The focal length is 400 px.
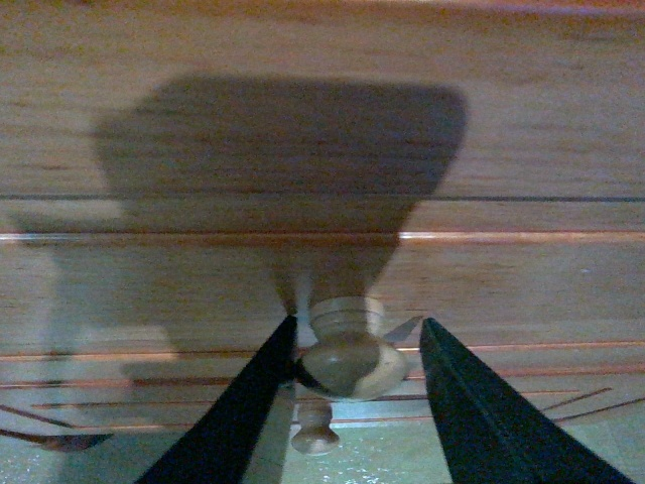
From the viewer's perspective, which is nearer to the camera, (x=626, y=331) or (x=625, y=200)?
(x=625, y=200)

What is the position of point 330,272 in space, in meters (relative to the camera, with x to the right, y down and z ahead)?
(0.002, 0.005, 0.081)

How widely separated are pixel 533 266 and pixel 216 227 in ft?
0.21

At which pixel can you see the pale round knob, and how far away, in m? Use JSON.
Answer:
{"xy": [348, 357], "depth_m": 0.083}

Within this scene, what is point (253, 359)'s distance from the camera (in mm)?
76

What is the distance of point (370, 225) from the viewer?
6.8 centimetres

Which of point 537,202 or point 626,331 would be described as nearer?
point 537,202

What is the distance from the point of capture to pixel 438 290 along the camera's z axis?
0.296 ft

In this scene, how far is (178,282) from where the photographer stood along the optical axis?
80mm

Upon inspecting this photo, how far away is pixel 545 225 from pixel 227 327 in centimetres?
7.6

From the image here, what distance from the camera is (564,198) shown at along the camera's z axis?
6.5 cm

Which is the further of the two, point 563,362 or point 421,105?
point 563,362

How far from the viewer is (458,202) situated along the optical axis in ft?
0.21

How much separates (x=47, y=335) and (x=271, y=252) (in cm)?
7.3

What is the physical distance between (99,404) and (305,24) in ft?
0.65

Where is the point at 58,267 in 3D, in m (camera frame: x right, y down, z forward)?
(-0.048, 0.004, 0.073)

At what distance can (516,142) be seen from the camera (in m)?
0.06

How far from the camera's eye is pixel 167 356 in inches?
4.90
